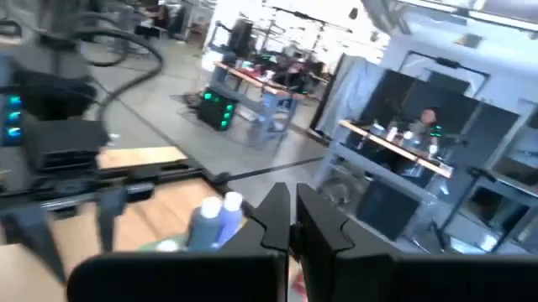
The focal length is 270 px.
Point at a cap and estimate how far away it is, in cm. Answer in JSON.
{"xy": [212, 205], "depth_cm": 43.1}
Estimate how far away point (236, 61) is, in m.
3.893
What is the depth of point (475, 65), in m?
3.177
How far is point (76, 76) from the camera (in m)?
0.266
